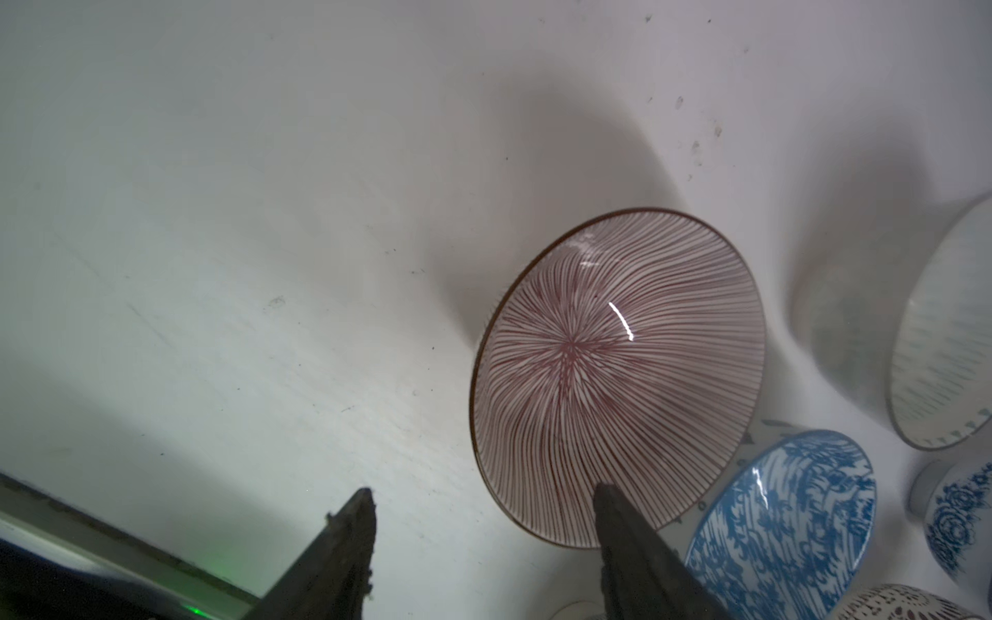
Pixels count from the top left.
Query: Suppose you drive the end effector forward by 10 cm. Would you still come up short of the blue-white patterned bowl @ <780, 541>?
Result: no
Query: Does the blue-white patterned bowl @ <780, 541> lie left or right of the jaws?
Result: right
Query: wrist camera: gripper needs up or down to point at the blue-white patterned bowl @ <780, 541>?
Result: down
